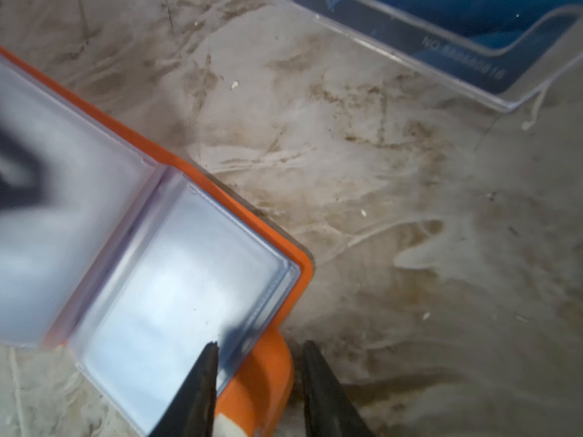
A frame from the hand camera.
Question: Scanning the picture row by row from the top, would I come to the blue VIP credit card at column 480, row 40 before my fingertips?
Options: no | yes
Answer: yes

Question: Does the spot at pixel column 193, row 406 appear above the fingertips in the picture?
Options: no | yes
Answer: no

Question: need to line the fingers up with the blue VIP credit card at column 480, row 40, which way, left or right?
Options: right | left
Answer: right

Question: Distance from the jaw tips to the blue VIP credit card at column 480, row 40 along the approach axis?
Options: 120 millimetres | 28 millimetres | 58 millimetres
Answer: 28 millimetres

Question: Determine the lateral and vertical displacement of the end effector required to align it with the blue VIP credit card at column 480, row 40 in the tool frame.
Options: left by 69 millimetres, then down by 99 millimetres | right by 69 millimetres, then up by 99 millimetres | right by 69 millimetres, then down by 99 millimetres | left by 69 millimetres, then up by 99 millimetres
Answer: right by 69 millimetres, then up by 99 millimetres

